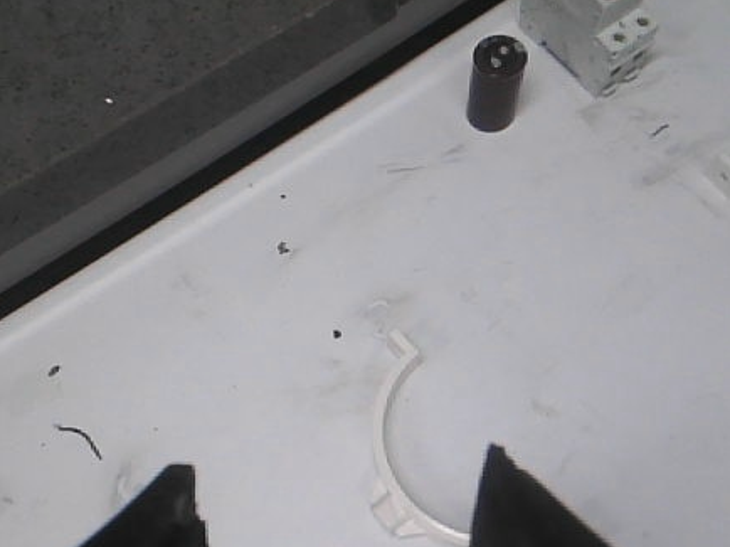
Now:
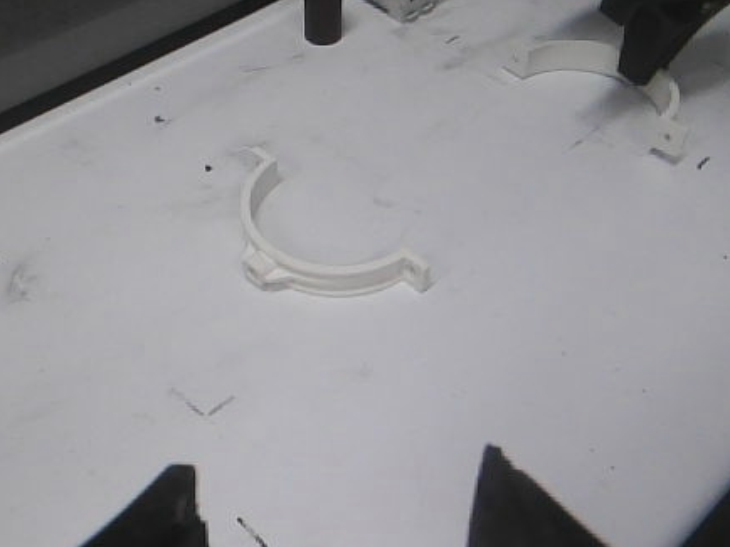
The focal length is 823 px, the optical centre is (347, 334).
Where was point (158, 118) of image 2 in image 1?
[283, 247]
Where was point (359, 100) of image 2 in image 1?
[527, 231]
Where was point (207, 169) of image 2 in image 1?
[336, 335]
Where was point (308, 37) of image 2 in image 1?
[471, 120]
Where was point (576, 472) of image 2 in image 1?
out of view
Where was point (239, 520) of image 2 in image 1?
out of view
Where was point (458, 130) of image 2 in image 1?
[650, 294]
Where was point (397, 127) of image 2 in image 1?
[572, 281]
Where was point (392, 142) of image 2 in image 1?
[564, 307]
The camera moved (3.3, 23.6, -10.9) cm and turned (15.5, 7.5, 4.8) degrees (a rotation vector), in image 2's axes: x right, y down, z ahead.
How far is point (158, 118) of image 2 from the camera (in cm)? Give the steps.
Same point in image 1: (283, 247)
Lens distortion: small
Corrected for the turn = (283, 247) rotated by (-15.5, -7.5, -4.8) degrees = (173, 482)
Parallax in y = 482 − 118 = 364 px
Pixels from centre = 482 − 334 = 148 px
Depth = (focal length × move down − pixels from centre × move ahead) ÷ parallax = (823 × 23.6 − 148 × (-10.9)) ÷ 364 = (19422.8 − (-1613.2)) ÷ 364 = 21036 ÷ 364 = 57.8 cm
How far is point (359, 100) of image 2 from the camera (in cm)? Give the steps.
Same point in image 1: (527, 231)
Lens distortion: small
Corrected for the turn = (527, 231) rotated by (-15.5, -7.5, -4.8) degrees = (417, 445)
Parallax in y = 445 − 100 = 345 px
Pixels from centre = 445 − 334 = 111 px
Depth = (focal length × move down − pixels from centre × move ahead) ÷ parallax = (823 × 23.6 − 111 × (-10.9)) ÷ 345 = (19422.8 − (-1209.9)) ÷ 345 = 20632.7 ÷ 345 = 59.8 cm
